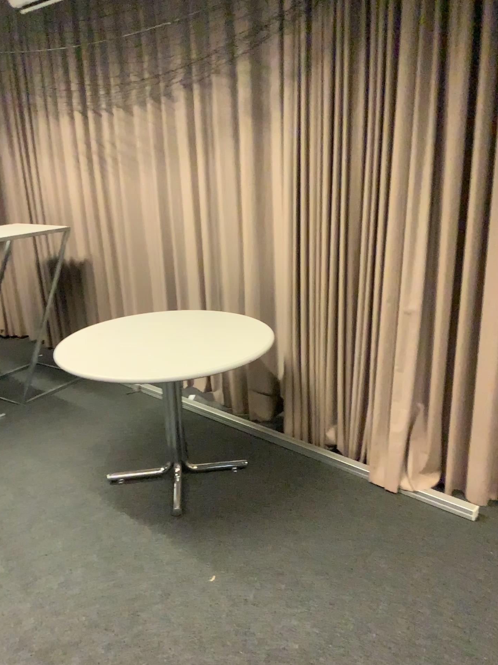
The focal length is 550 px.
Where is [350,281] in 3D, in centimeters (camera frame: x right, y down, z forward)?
(47, -24, 258)

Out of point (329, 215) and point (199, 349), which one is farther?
point (329, 215)

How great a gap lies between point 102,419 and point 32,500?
0.83m

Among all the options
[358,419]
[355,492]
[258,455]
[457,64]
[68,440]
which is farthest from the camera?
[68,440]

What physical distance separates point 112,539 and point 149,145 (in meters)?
2.22

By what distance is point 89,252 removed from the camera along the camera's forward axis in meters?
4.04

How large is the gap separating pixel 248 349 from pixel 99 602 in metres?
1.10

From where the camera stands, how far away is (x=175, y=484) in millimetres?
2476

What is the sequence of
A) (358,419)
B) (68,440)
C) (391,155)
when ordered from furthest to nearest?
(68,440) → (358,419) → (391,155)

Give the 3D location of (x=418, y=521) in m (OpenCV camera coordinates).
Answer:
(0.72, 0.80, 2.37)

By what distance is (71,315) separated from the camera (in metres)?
4.37

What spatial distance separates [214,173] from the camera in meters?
3.02

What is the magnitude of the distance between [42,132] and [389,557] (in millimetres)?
3651

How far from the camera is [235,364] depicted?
7.41 feet

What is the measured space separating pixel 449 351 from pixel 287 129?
4.15 ft

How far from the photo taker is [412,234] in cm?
233

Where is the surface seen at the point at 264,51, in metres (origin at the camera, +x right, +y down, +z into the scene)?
(0.07, -1.35, 2.65)

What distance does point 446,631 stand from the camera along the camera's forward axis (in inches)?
72.1

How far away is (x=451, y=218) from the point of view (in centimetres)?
222

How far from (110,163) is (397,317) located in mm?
2210

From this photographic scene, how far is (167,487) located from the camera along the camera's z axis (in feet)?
8.73

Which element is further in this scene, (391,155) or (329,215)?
(329,215)

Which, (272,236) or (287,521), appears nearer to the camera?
(287,521)
